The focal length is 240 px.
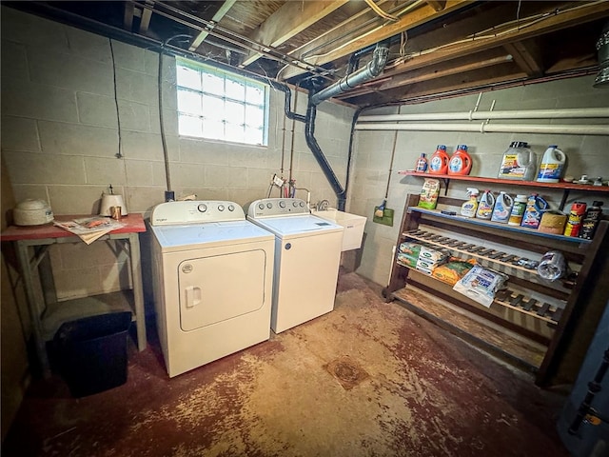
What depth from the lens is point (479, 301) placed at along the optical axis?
6.64 feet

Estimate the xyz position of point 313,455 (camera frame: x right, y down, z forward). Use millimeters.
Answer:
(47, 1175, 1230)

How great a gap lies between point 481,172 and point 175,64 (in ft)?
9.31

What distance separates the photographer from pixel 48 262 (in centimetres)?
175

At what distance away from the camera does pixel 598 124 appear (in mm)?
1665

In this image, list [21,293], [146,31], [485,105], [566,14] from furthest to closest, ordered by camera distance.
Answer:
[485,105] → [146,31] → [21,293] → [566,14]

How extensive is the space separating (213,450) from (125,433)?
0.49 meters

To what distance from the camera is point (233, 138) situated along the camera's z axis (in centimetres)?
238

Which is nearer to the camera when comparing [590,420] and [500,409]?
[590,420]

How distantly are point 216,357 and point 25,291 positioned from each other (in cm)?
123

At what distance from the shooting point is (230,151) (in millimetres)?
2330

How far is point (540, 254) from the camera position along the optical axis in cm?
194

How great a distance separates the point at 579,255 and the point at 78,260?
3.79m

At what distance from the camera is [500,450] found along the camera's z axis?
4.33 feet

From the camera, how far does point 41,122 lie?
1.58 m

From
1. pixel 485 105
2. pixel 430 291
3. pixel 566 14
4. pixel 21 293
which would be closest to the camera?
pixel 566 14

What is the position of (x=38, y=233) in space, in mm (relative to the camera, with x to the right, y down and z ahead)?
(-1473, 29, 1315)

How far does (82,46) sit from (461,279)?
345 cm

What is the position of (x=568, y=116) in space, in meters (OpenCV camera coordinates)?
(1.91, -0.81, 1.72)

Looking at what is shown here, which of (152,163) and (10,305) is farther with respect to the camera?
(152,163)

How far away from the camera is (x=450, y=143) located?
7.89 ft

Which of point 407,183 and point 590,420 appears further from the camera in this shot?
point 407,183

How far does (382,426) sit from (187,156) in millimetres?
2461
